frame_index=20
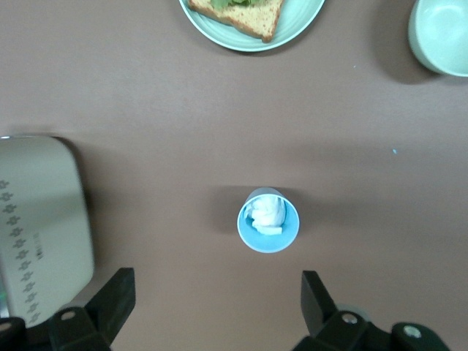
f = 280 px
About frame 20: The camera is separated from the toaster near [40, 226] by 338 mm.
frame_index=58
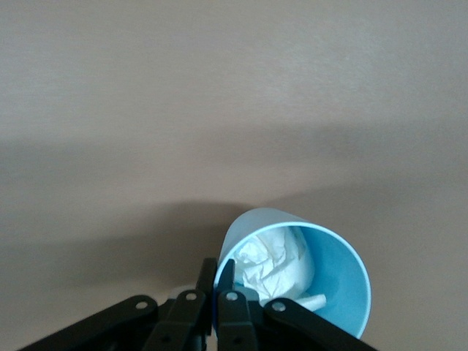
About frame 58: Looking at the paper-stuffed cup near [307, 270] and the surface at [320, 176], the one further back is the surface at [320, 176].
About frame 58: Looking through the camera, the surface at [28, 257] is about 207 mm away.
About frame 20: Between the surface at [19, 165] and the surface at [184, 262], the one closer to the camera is the surface at [19, 165].
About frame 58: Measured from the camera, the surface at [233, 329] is 90 mm away.
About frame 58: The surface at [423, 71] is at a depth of 236 mm.
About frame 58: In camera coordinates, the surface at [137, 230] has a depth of 218 mm.
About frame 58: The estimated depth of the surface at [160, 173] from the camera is 212 mm.
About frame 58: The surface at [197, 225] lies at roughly 226 mm from the camera.
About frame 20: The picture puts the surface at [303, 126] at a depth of 407 mm.
